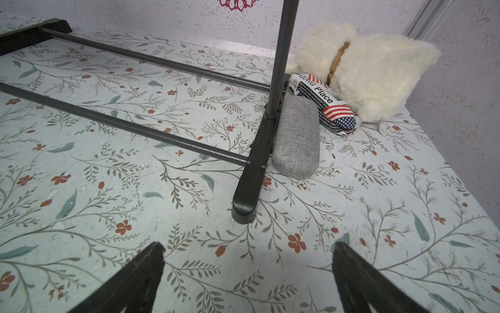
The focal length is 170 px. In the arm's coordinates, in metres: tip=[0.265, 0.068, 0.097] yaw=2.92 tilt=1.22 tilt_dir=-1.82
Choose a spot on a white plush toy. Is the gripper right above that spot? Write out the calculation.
White plush toy: at (372, 67)
Spot straight below the gripper: (241, 284)
Offset right in the picture ≈ 0.202 m
Offset up in the picture ≈ 0.266 m
Picture right, in the arm's axes = (cos(yaw), sin(yaw)) = (cos(2.92), sin(2.92)) = (-0.976, 0.220)
Picture up, in the arm's axes = (-sin(yaw), cos(yaw)) = (-0.220, -0.976)
Move = offset right × picture right + offset up × picture up = 0.202 × (-0.976, 0.220) + 0.266 × (-0.220, -0.976) = (-0.256, -0.215) m
New position = tip + move = (0.265, 0.068) + (-0.256, -0.215) = (0.009, -0.147) m
Length of the move = √((-0.256)² + (-0.215)²) = 0.334 m
Lined up (within 0.02 m)? 0.334 ≥ 0.02, so no
